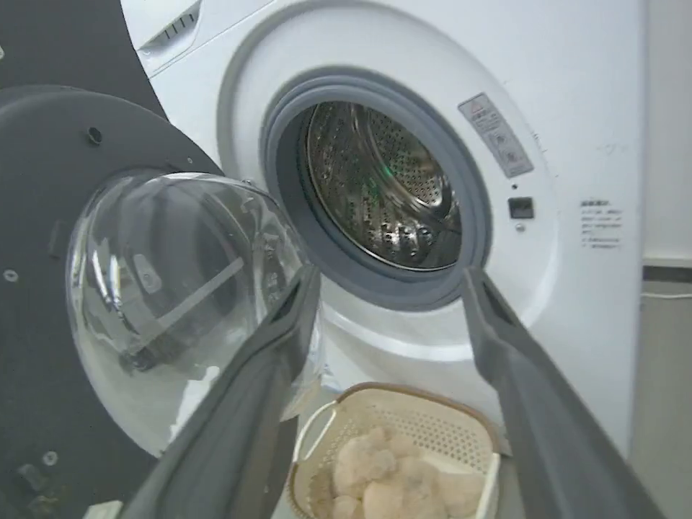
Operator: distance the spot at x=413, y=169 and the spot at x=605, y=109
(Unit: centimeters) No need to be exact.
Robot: 58 centimetres.
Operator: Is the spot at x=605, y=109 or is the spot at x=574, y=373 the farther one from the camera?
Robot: The spot at x=574, y=373.
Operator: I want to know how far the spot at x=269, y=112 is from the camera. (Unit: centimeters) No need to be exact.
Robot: 46 centimetres.
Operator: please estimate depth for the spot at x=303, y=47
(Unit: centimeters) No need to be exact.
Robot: 37 centimetres.
